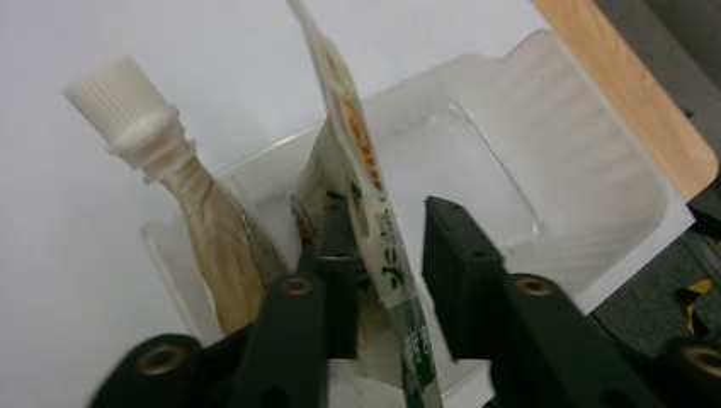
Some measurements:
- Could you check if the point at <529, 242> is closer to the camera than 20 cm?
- no
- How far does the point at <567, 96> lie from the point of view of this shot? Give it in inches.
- 8.6 in, roughly.
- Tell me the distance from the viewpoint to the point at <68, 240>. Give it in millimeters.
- Around 221 mm.
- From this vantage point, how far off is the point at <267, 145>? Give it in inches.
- The depth is 10.1 in.
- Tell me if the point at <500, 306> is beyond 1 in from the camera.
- yes
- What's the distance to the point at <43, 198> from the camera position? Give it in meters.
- 0.225 m or so.
